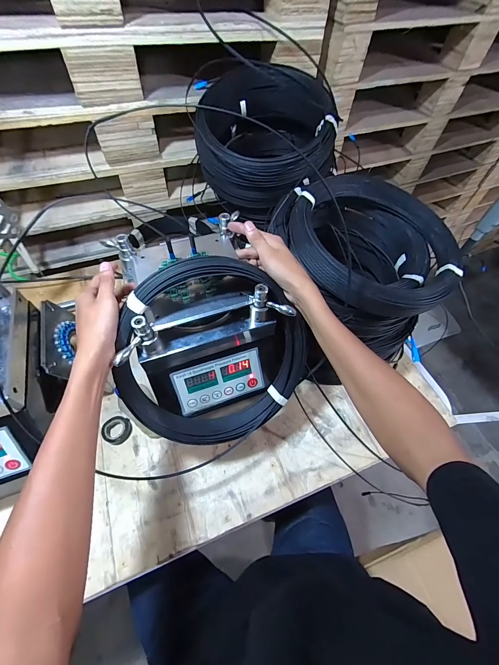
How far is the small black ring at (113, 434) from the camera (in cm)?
58.5
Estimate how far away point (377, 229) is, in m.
0.50
